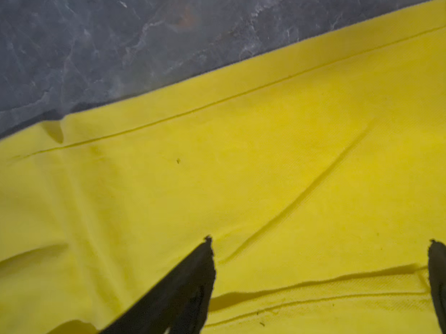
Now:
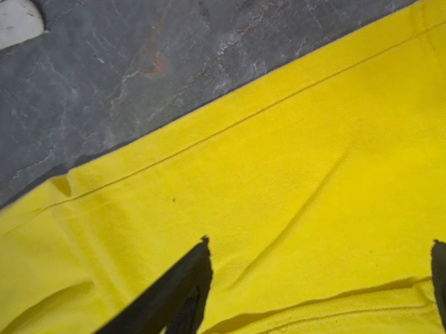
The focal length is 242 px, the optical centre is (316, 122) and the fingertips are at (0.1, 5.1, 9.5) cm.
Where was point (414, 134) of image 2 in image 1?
[436, 119]
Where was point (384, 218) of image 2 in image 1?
[395, 201]
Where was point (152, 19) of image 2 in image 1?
out of view
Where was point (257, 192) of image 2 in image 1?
[269, 162]
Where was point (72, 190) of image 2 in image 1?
[64, 137]
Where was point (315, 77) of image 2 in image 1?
[348, 51]
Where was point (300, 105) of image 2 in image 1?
[329, 77]
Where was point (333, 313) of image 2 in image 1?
[330, 296]
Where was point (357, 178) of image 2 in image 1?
[375, 156]
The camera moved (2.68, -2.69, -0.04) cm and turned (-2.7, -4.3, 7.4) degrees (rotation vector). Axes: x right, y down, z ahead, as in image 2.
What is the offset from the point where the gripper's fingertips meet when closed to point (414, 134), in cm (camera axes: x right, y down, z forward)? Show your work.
Match in image 1: (436, 119)
Lens distortion: small
With the camera's turn undone = (436, 119) rotated by (2.7, 4.3, -7.4) degrees = (458, 90)
Disparity in x = 458 - 414 = 44 px
Pixels from centre = 458 - 316 = 142 px
Depth = (focal length * move right - pixels from centre * move ahead) / disparity = (242 * 2.68 - 142 * (-0.04)) / 44 = (648.56 - (-5.68)) / 44 = 654.24 / 44 = 14.9 cm
Right of the camera = (x - centre x) * depth / focal length = (414 - 316) * 14.9 / 242 = 6.0 cm
Down from the camera = (y - centre y) * depth / focal length = (134 - 122) * 14.9 / 242 = 0.7 cm
Offset = (right, down, depth) - fingertips = (6.0, 0.7, 14.9) - (0.1, 5.1, 9.5) = (5.9, -4.4, 5.4) cm
Is that point where the fingertips would close? no
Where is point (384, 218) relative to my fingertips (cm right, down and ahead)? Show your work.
Match in image 1: (395, 201)
Lens distortion: small
With the camera's turn undone = (395, 201) rotated by (2.7, 4.3, -7.4) degrees = (423, 179)
Disparity in x = 423 - 384 = 39 px
Pixels from centre = 423 - 316 = 107 px
Depth = (focal length * move right - pixels from centre * move ahead) / disparity = (242 * 2.68 - 107 * (-0.04)) / 39 = (648.56 - (-4.28)) / 39 = 652.84 / 39 = 16.7 cm
Right of the camera ~ 4.7 cm
Down from the camera ~ 6.2 cm
Offset = (right, down, depth) - fingertips = (4.7, 6.2, 16.7) - (0.1, 5.1, 9.5) = (4.6, 1.1, 7.2) cm
Is that point where the fingertips would close? no
